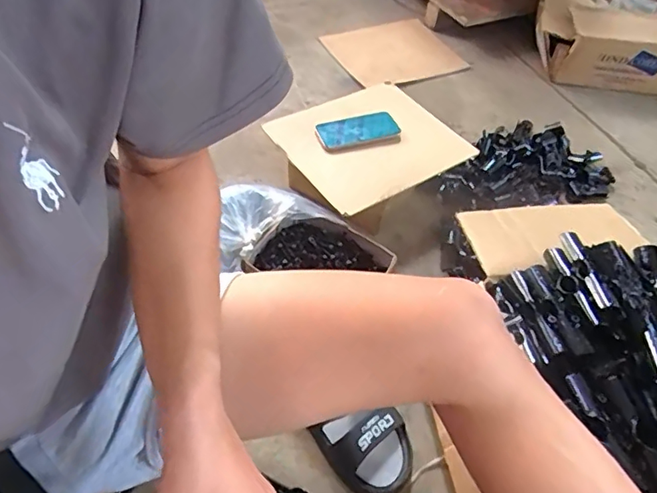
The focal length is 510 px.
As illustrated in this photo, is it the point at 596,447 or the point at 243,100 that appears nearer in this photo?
the point at 243,100

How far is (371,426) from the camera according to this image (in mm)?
636

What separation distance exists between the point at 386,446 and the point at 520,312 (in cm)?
24.4

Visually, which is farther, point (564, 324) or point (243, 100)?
point (564, 324)

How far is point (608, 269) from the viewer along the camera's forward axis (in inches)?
25.26

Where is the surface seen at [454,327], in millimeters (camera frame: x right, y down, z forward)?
(113, 73, 459)

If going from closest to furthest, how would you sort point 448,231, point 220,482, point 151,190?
point 220,482, point 151,190, point 448,231

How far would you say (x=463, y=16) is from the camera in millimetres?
1332

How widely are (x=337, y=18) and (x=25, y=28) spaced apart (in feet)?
4.769

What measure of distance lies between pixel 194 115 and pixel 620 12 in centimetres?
133.4

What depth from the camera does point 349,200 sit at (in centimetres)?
80.8

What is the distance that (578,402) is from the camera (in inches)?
22.52

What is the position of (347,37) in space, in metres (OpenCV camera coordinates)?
(0.051, -0.574, 1.403)

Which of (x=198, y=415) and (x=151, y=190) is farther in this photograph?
(x=151, y=190)

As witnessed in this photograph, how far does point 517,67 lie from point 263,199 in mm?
858

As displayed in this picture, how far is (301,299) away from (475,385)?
180 millimetres

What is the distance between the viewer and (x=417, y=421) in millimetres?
705

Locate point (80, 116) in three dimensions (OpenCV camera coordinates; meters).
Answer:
(-0.135, -0.071, 0.280)

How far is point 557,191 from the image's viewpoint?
97.0cm

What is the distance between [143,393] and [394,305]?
0.240 m

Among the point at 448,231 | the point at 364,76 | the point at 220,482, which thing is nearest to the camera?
the point at 220,482

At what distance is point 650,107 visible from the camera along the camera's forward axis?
1215mm

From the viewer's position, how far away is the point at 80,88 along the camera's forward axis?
0.875 ft
